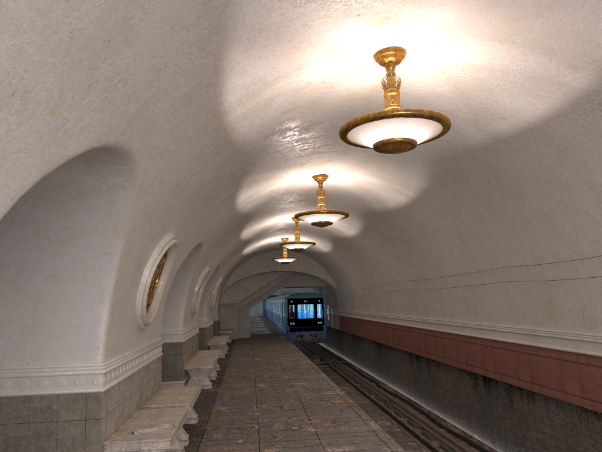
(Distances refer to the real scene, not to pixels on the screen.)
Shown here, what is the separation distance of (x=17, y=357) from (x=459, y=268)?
7.63m

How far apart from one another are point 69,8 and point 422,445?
1013cm

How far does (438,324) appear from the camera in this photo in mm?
11628

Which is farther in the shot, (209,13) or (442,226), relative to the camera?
(442,226)

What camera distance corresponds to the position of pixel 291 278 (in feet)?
85.8

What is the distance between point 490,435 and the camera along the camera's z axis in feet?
31.1

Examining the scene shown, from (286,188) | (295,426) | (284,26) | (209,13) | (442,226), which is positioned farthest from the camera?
(286,188)

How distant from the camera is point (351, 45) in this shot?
4.61m

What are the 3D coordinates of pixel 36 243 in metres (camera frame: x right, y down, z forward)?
(-2.38, 0.16, 4.68)

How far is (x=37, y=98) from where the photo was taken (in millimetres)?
2367

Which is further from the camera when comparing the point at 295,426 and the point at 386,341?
the point at 386,341

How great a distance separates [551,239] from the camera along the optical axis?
678cm

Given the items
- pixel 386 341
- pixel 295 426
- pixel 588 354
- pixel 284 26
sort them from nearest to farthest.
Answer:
1. pixel 284 26
2. pixel 588 354
3. pixel 295 426
4. pixel 386 341

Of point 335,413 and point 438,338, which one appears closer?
point 335,413

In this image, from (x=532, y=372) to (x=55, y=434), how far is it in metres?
6.50

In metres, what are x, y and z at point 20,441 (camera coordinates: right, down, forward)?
(-2.53, 1.94, 4.70)

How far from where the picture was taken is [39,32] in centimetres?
211

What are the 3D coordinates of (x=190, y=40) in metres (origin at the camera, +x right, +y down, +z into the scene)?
(-0.69, -1.16, 3.26)

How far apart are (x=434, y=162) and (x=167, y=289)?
14.7 ft

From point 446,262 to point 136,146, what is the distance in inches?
311

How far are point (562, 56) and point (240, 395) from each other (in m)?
7.89

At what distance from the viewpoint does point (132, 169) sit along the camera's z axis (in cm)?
410

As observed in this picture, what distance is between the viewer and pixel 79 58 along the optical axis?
2475mm
